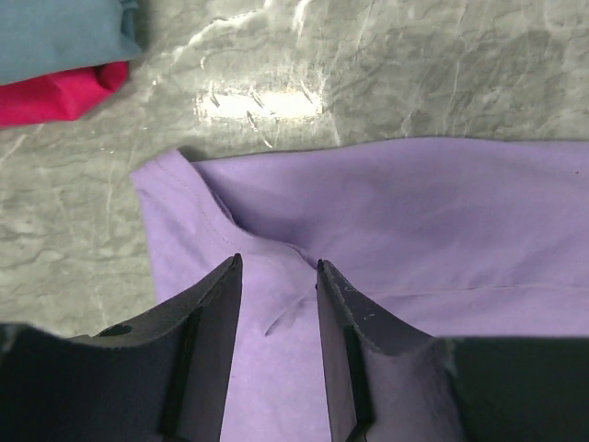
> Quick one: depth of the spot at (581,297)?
Approximately 19.2 centimetres.
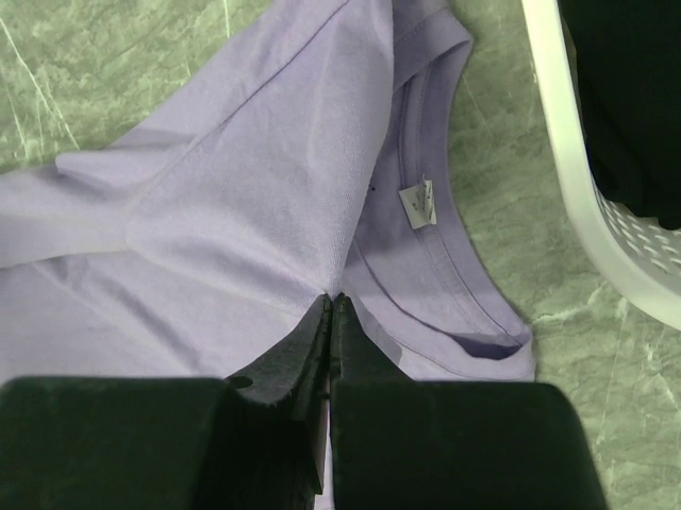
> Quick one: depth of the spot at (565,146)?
Approximately 14.0 centimetres.
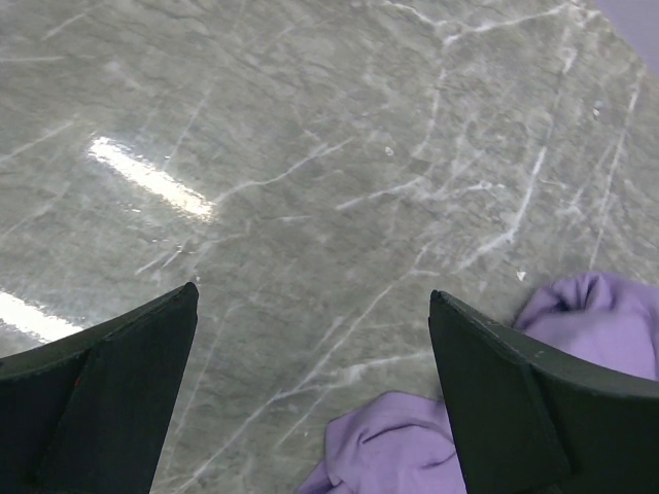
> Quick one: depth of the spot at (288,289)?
Approximately 30.1 centimetres.
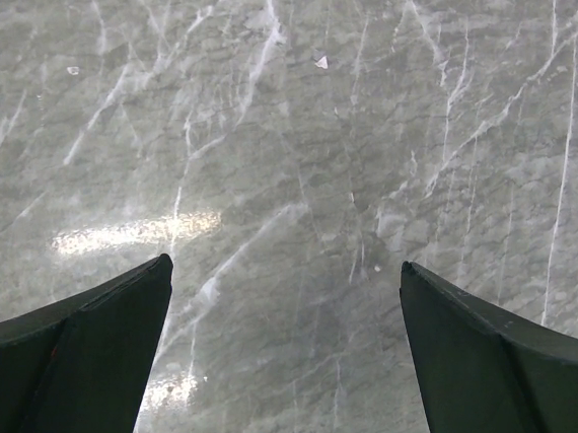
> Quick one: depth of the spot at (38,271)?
Approximately 26.5 centimetres.
